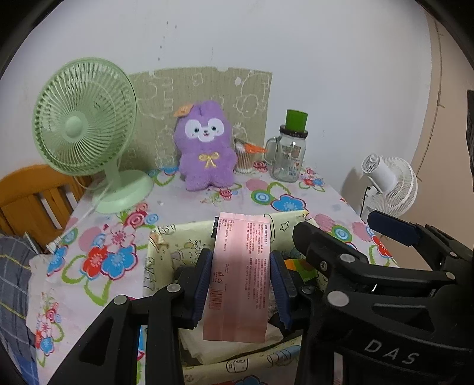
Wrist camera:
1. How wide is the purple plush bunny located at x=203, y=134 where the fingers would close on it in centimeters? A rough figure will do. Reply in plain English.
Maybe 12 cm.
2. For the purple plush bunny located at x=203, y=134 and the ribbed green fan located at x=99, y=128, which is farther from the camera? Reply in plain English.
The purple plush bunny, it's more distant.
